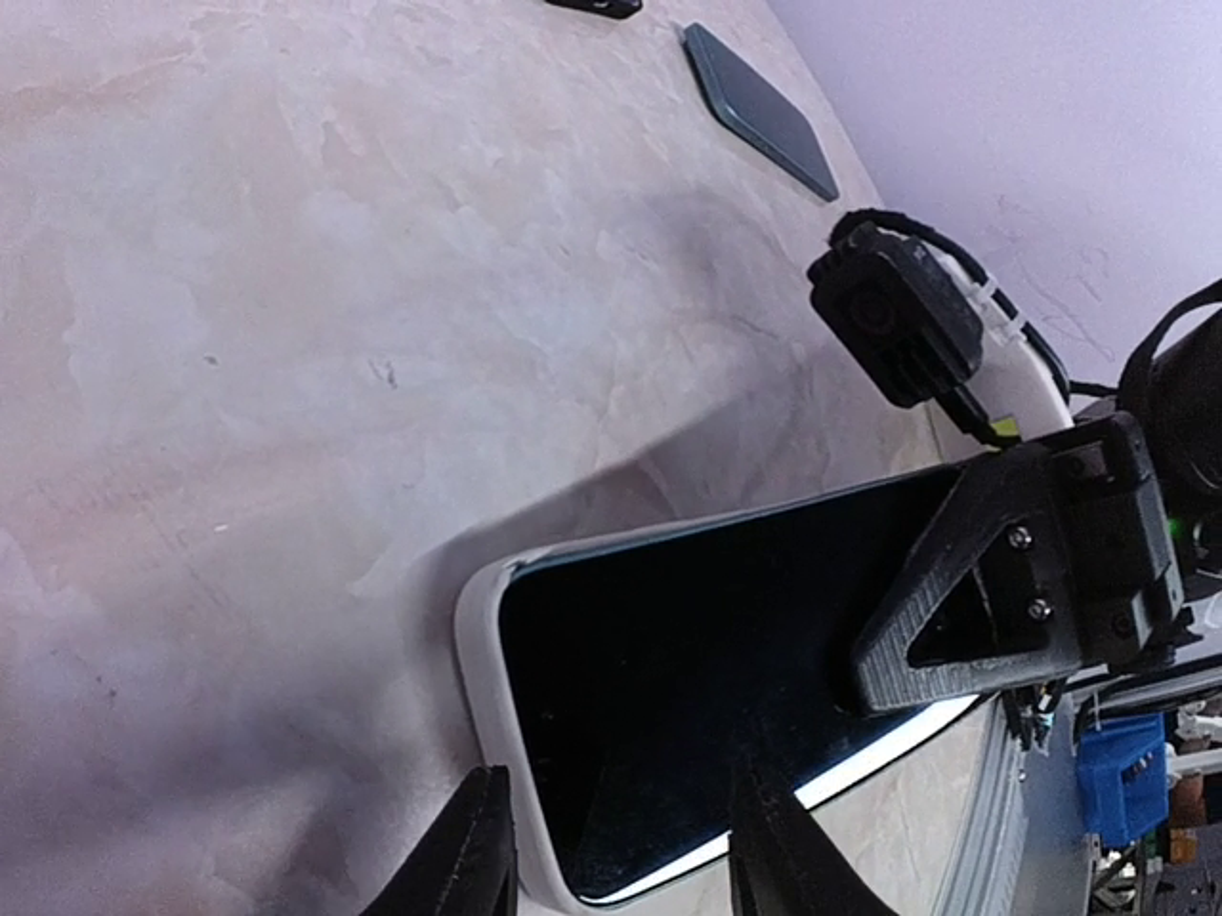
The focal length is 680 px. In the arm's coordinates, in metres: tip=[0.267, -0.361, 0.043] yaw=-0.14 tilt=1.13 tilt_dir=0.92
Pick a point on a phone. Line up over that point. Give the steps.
Phone: at (638, 663)
Going straight down, the gripper lands at: (527, 789)
Offset right in the picture ≈ 0.019 m
Offset up in the picture ≈ 0.024 m
Picture right, in the arm's axes = (cos(yaw), sin(yaw)) = (cos(-0.14), sin(-0.14)) = (0.990, -0.140)
Picture up, in the arm's axes = (-sin(yaw), cos(yaw)) = (0.140, 0.990)
Move = offset right × picture right + offset up × picture up = 0.019 × (0.990, -0.140) + 0.024 × (0.140, 0.990) = (0.022, 0.021) m
Target = tip + move = (0.267, -0.361) + (0.022, 0.021) = (0.289, -0.340) m
Distance to move = √(0.022² + 0.021²) = 0.030 m
Lined up already (within 0.02 m)? 0.030 ≥ 0.02, so no
